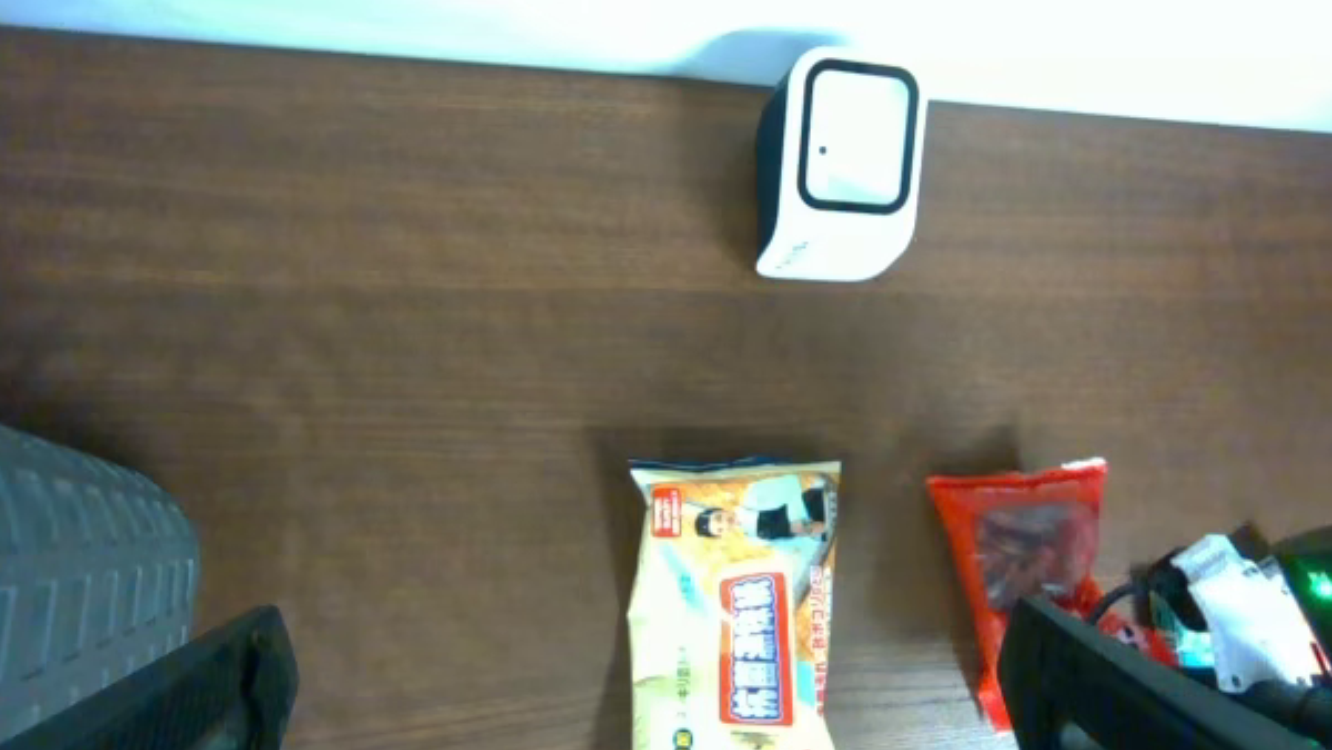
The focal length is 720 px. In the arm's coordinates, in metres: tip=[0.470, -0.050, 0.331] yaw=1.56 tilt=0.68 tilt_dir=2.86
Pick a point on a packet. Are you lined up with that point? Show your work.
Packet: at (731, 598)
Spot straight below the gripper: (527, 554)
Offset right in the picture ≈ 0.117 m
Offset up in the picture ≈ -0.023 m
Picture right, in the arm's axes = (cos(yaw), sin(yaw)) = (cos(1.56), sin(1.56)) = (0.011, 1.000)
Picture up, in the arm's axes = (-sin(yaw), cos(yaw)) = (-1.000, 0.011)
Move = offset right × picture right + offset up × picture up = 0.117 × (0.011, 1.000) + (-0.023) × (-1.000, 0.011) = (0.024, 0.117) m
New position = tip + move = (0.470, -0.050) + (0.024, 0.117) = (0.494, 0.067) m
Distance to move = √(0.024² + 0.117²) = 0.119 m
Lined up (within 0.02 m)? 0.119 ≥ 0.02, so no
